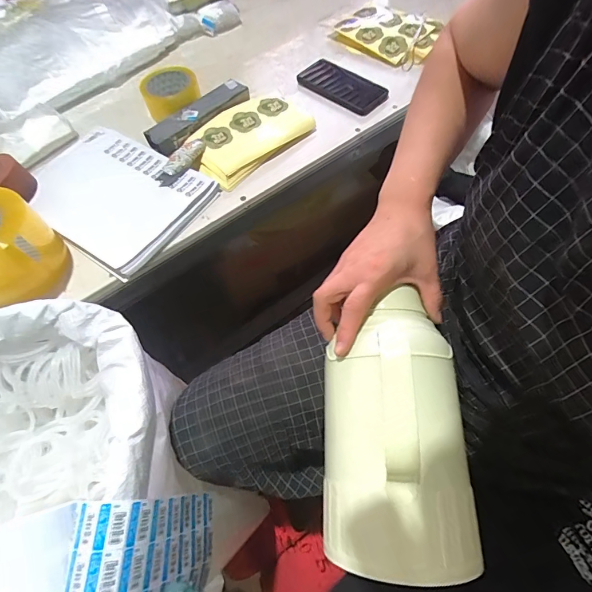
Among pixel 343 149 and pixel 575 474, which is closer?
pixel 575 474

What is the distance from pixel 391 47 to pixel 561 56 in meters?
0.610

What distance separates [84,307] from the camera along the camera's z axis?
43.0 centimetres

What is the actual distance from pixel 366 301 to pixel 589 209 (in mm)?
178

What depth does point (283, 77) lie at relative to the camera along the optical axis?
72.0cm

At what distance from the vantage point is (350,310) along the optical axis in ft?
1.121

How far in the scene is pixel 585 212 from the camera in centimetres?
21.0

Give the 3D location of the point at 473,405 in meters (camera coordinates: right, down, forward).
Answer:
(0.184, 0.114, 0.380)

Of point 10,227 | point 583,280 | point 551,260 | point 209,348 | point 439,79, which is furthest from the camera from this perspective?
point 209,348

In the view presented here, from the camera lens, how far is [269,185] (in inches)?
22.91

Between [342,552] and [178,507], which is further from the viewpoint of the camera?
[178,507]

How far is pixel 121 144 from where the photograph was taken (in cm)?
63.1

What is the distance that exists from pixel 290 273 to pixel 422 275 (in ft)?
2.308

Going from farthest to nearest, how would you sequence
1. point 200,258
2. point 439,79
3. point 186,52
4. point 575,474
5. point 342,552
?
point 186,52 → point 200,258 → point 439,79 → point 575,474 → point 342,552

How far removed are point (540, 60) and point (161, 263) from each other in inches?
18.94

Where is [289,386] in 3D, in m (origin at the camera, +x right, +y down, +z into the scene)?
(-0.008, 0.107, 0.436)

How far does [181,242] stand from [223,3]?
2.123ft

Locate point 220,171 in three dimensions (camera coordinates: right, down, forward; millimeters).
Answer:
(-120, -199, 583)

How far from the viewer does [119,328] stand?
42.0 cm

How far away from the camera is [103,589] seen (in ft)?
0.991

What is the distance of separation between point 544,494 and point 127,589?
0.394 metres

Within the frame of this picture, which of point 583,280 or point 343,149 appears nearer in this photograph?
point 583,280

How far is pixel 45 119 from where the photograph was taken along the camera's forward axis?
656 millimetres
